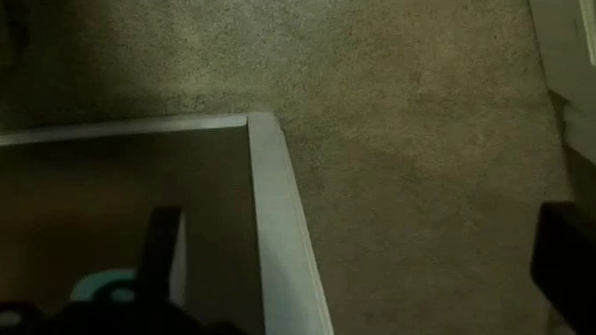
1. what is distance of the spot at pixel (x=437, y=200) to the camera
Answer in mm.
Approximately 1487 mm.
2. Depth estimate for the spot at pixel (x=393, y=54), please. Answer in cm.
Approximately 135.1 cm.
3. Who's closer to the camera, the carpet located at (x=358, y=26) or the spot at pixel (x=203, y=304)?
The spot at pixel (x=203, y=304).
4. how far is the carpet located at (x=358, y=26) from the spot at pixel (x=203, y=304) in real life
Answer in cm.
Approximately 80.1 cm.
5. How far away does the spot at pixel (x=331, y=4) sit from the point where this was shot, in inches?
Approximately 51.3 in.
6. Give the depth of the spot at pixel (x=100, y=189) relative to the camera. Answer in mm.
Approximately 1014 mm.
